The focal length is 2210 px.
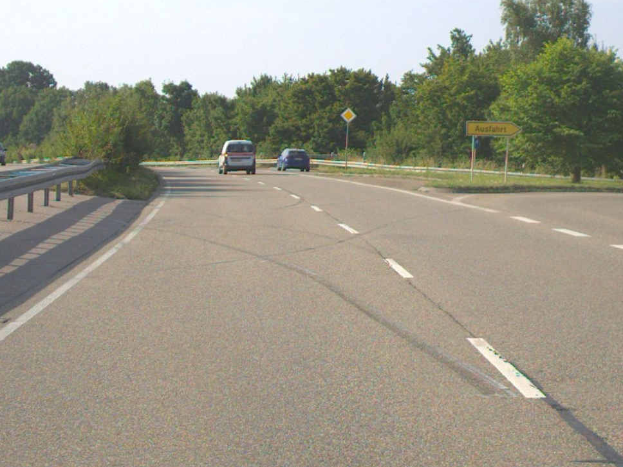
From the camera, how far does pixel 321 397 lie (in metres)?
13.2

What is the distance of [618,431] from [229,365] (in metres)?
3.99

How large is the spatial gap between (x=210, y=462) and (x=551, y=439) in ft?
6.06

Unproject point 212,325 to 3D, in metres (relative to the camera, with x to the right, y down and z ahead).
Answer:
(-0.81, 0.75, 18.02)

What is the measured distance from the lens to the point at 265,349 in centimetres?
1607

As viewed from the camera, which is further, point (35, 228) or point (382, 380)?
point (35, 228)

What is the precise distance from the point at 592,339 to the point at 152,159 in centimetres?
5349

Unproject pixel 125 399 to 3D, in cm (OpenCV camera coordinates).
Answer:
(-108, 97, 1292)

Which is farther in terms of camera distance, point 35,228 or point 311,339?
point 35,228

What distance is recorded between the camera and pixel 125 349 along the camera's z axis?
1608cm

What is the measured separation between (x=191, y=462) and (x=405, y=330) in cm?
737

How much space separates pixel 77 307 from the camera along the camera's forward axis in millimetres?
19786

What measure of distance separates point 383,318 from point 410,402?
601cm

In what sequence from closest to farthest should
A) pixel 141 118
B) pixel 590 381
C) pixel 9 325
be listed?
pixel 590 381
pixel 9 325
pixel 141 118

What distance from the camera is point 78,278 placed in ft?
78.7

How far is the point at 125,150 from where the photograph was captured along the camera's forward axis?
62.8 m

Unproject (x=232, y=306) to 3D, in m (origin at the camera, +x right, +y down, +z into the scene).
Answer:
(-0.72, 0.65, 20.02)

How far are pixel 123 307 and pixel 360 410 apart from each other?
7604 mm

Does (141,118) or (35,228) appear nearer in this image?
(35,228)

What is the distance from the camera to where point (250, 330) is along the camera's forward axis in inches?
692

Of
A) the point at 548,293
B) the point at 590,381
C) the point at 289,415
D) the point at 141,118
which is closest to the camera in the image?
the point at 289,415

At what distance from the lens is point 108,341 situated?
1675 centimetres

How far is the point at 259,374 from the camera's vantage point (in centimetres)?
1431
